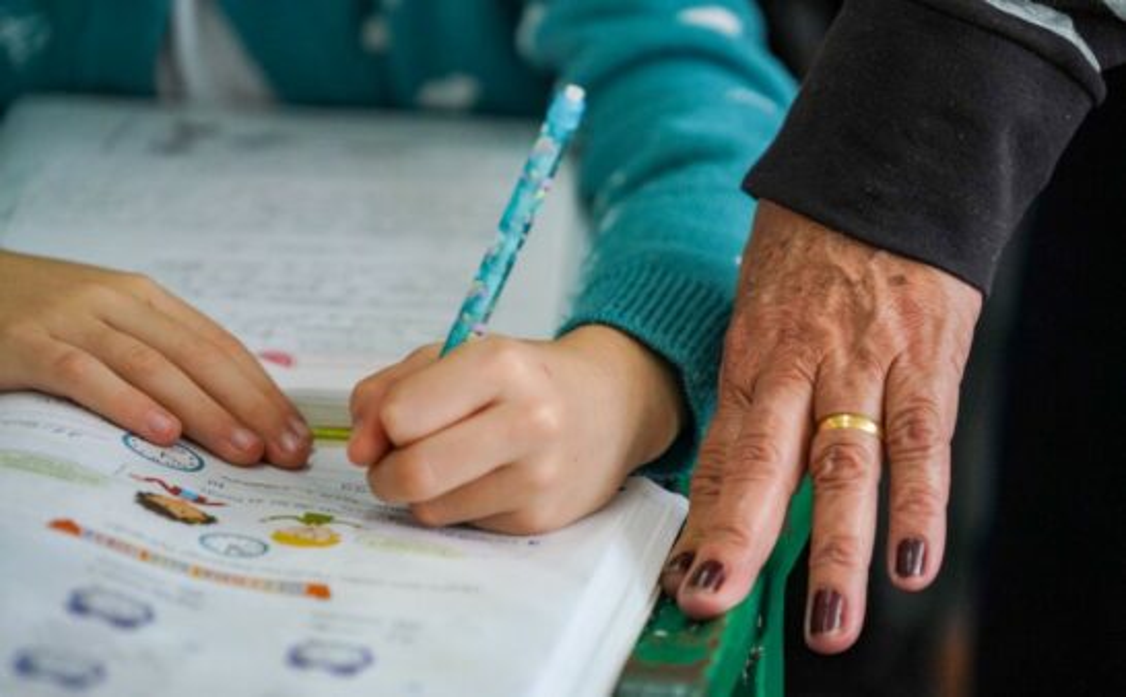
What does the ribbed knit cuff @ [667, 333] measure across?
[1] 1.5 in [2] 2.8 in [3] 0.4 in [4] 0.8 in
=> 2
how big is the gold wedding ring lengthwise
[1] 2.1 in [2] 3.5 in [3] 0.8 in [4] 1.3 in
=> 3
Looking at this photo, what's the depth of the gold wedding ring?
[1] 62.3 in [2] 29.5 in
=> 2
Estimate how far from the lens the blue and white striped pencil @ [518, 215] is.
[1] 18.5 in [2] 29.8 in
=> 2
